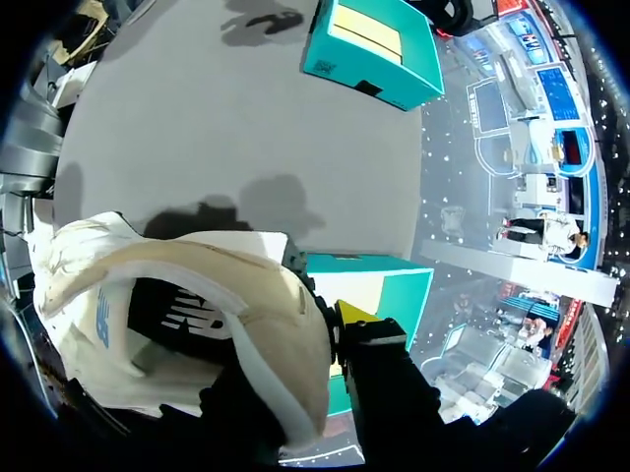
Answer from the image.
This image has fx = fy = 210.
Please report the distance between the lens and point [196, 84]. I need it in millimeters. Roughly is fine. Estimated at 297 mm.
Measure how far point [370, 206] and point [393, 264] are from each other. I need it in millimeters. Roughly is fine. Best guess: 143 mm.
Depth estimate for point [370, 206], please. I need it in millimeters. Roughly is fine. Roughly 461 mm.
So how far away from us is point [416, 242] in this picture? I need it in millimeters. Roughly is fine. About 526 mm from the camera.
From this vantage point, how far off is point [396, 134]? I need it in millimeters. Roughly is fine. Estimated at 472 mm.
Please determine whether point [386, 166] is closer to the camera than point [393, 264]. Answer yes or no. no
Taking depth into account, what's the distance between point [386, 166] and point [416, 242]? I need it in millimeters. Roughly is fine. Straight line: 222 mm.
